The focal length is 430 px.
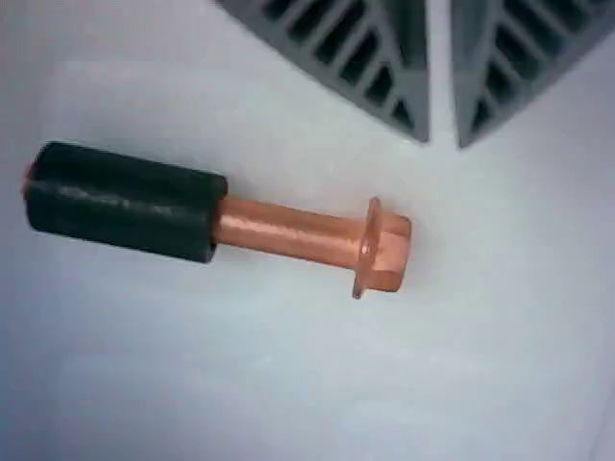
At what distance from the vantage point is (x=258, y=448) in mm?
150

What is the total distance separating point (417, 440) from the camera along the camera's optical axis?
5.93 inches

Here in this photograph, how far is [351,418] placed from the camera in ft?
0.499

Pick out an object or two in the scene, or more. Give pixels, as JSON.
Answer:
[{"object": "black sleeve", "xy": [119, 202]}, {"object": "copper bolt", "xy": [317, 234]}]

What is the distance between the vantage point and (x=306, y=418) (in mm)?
151

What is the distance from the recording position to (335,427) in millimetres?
152

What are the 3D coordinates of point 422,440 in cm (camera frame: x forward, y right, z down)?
(15.1, 4.0, 7.3)

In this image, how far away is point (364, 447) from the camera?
0.494 feet

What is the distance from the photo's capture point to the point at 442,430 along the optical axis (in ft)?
0.497

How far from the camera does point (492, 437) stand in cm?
15.1
